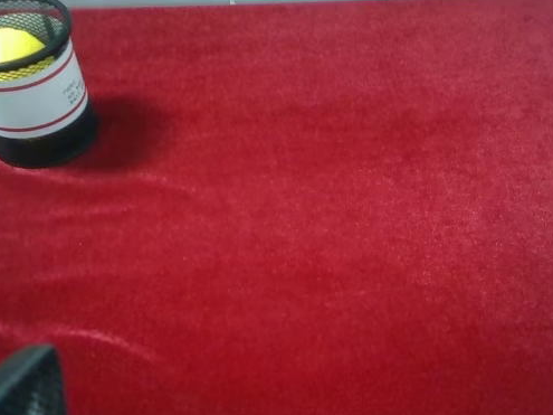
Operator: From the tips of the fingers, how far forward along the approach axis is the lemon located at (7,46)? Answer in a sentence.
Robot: The approach depth from the fingertips to the lemon located at (7,46) is about 37.7cm.
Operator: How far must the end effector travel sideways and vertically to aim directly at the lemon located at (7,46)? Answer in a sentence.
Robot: For a straight-on approach to the lemon located at (7,46), shift the end effector 20.2cm to the left and 0.3cm up.
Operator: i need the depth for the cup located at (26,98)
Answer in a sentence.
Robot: In camera coordinates, the cup located at (26,98) has a depth of 45.8cm.
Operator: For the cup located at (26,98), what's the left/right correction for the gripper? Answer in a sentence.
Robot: The TCP must translate sideways to align with the cup located at (26,98), by 18.6cm to the left.
